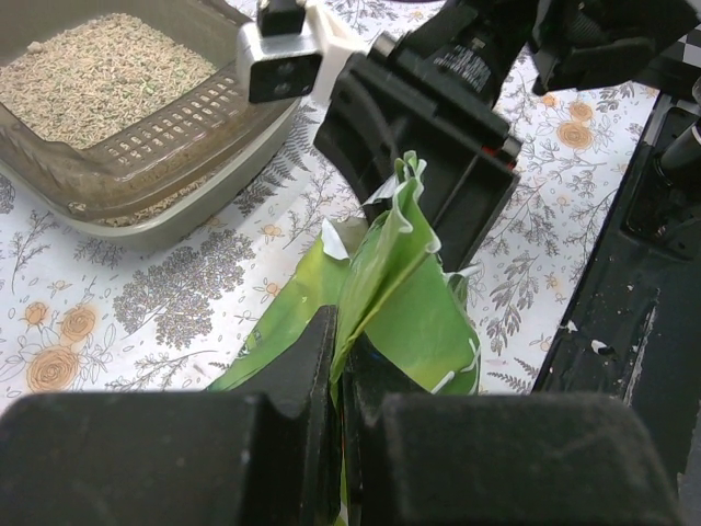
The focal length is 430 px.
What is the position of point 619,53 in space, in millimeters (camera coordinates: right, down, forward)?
(157, -121, 240)

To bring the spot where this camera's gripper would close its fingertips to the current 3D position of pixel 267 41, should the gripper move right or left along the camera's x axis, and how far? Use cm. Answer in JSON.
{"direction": "left", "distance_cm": 3.6}

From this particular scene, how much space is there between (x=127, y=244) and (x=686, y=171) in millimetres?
531

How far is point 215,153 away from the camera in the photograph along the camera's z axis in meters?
0.355

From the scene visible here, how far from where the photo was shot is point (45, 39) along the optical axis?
1.635 feet

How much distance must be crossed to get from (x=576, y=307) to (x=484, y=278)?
8.7cm

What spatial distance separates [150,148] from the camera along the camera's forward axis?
34.3 cm

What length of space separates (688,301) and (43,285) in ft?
1.922

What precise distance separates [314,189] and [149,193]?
159 mm

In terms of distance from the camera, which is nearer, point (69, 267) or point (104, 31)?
point (69, 267)

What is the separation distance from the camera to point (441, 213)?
0.207 metres

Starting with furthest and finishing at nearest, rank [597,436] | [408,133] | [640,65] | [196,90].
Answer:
1. [196,90]
2. [640,65]
3. [408,133]
4. [597,436]

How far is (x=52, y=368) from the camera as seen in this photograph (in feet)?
1.128

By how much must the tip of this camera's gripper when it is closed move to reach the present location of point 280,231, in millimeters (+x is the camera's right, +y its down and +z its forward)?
(-56, -51, 259)

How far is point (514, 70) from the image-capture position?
1.710ft

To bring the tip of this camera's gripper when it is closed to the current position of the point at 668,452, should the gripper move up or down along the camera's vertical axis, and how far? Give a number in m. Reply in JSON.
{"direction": "down", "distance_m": 0.128}

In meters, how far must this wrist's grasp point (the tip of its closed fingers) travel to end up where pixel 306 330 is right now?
0.032

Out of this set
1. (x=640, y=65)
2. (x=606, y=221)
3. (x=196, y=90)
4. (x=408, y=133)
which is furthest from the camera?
(x=606, y=221)

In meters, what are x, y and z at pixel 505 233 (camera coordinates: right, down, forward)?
(0.159, -0.032, 0.418)

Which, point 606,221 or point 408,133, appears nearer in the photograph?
point 408,133

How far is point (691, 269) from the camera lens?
1.345ft

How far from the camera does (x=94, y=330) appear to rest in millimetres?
359

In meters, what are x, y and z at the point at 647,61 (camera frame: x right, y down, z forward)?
(0.178, -0.119, 0.247)

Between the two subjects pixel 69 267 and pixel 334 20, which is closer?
pixel 334 20

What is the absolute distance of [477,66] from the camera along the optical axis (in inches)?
8.93

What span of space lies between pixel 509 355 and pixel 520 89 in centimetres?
32.8

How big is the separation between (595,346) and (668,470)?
103 mm
